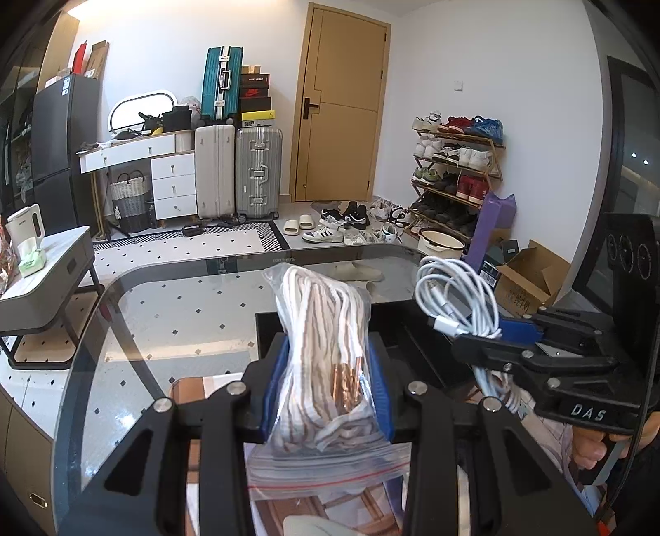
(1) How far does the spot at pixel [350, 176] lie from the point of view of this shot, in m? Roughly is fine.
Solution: approximately 2.54 m
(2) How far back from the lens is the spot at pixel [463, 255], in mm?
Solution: approximately 1486 mm
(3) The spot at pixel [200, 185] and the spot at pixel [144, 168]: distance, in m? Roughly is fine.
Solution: approximately 0.50 m
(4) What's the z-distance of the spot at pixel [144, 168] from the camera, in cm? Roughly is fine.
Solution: approximately 140 cm
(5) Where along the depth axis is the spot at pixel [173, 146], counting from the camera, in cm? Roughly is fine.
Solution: approximately 137 cm
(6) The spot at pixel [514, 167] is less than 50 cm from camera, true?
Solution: no
